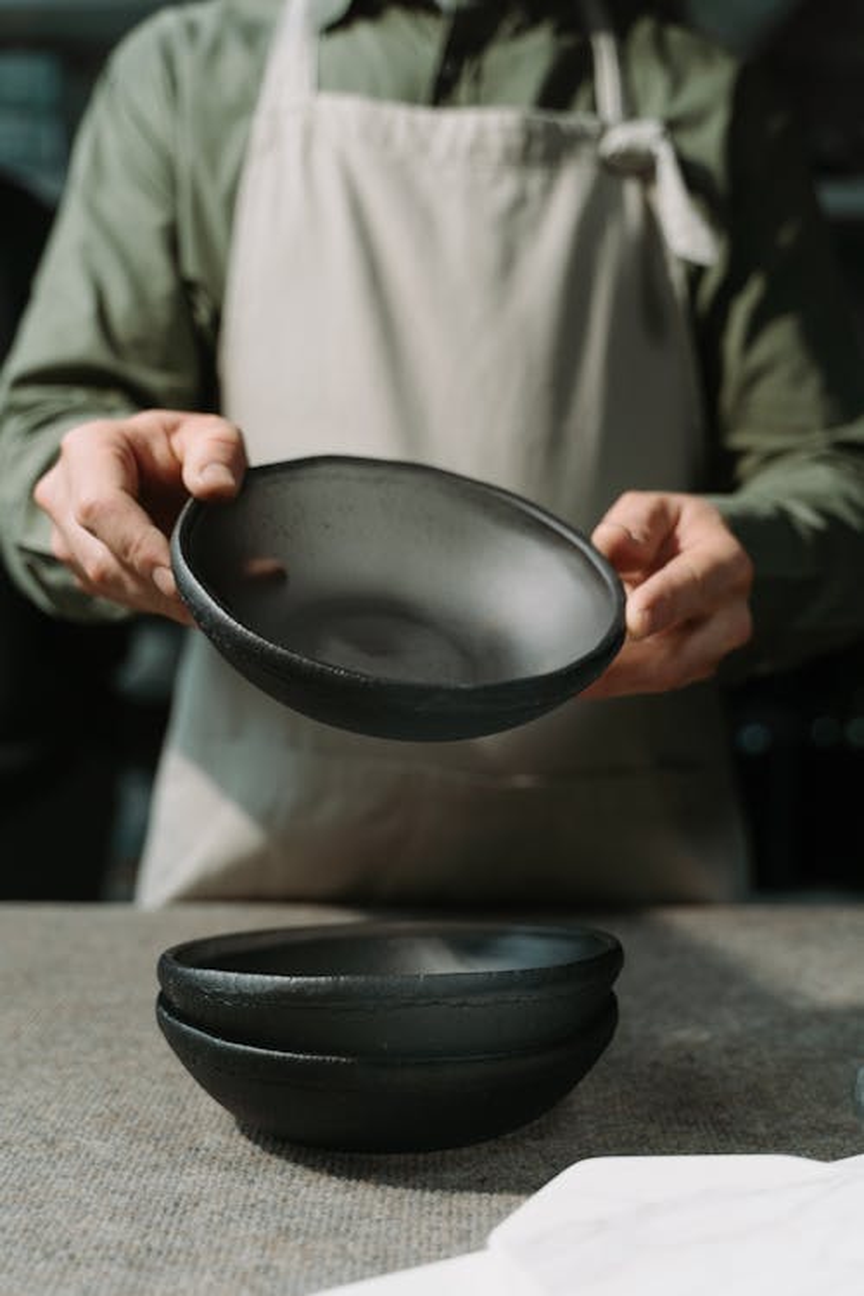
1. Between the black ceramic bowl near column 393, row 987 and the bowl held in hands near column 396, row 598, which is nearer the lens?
The black ceramic bowl
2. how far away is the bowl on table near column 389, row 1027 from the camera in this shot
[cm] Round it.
89 centimetres
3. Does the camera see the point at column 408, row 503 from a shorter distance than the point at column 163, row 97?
Yes
